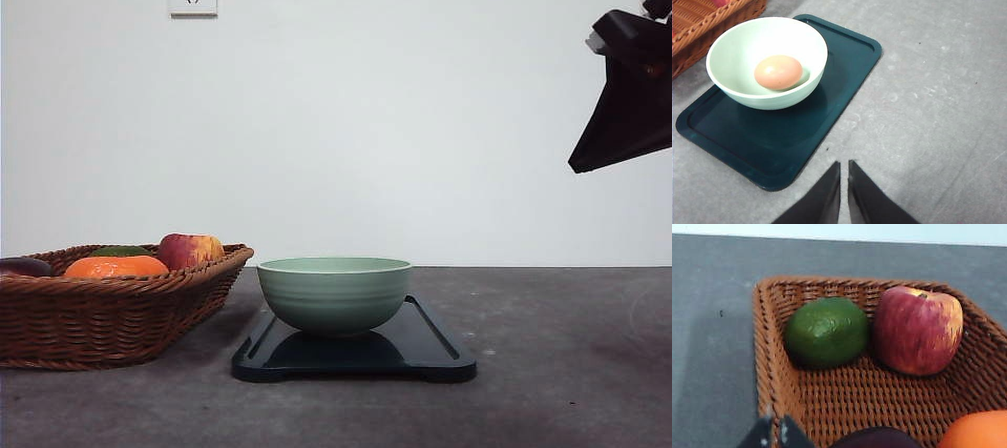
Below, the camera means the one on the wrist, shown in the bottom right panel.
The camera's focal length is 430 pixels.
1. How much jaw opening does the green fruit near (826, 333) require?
The breadth of the green fruit near (826, 333) is about 7.1 centimeters.
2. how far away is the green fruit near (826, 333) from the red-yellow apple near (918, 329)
The distance from the red-yellow apple near (918, 329) to the green fruit near (826, 333) is 7.0 centimeters.
